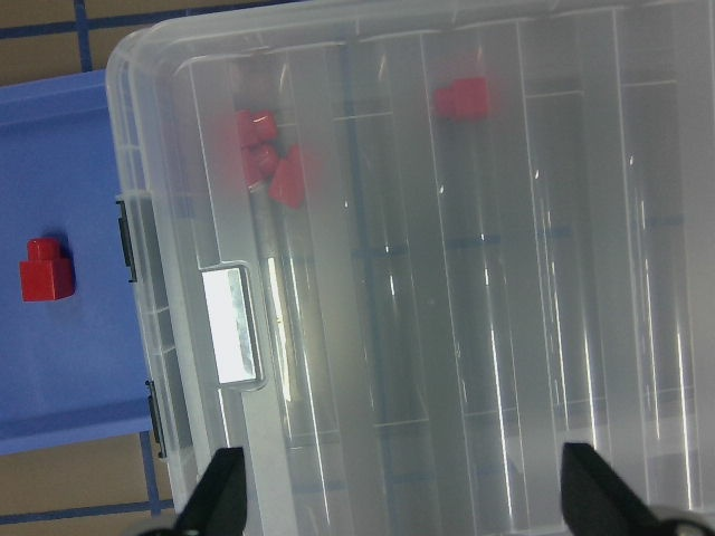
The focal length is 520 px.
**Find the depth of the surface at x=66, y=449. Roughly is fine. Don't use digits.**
Fifty-one centimetres.

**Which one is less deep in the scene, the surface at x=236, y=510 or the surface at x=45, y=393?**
The surface at x=236, y=510.

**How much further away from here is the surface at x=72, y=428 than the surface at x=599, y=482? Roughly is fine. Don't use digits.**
Thirty-seven centimetres.

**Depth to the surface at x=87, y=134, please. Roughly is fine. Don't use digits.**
Forty-eight centimetres.

